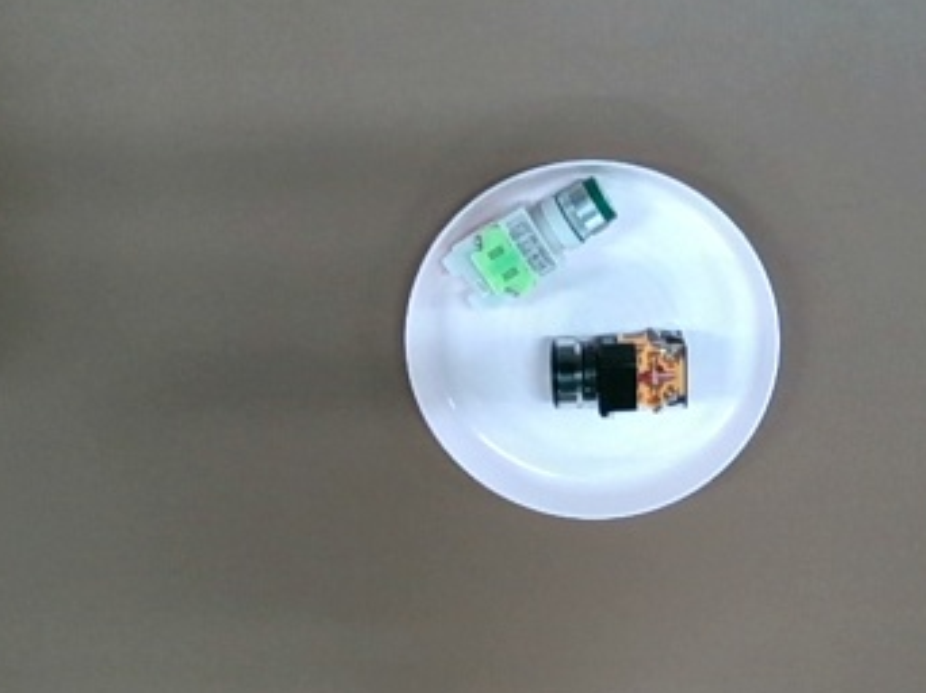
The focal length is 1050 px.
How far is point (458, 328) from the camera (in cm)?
52.8
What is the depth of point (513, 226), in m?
0.486
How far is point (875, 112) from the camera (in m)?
0.498
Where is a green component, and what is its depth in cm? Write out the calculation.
Pixel: (496, 261)
Opposite edges: (480, 234), (522, 297)
Apparent size = √((522 − 480)² + (297 − 234)²) = 76 px
True size ≈ 3.5 cm
Depth = focal length × true size / apparent size = 1050 × 3.5 / 76 = 48.4 cm
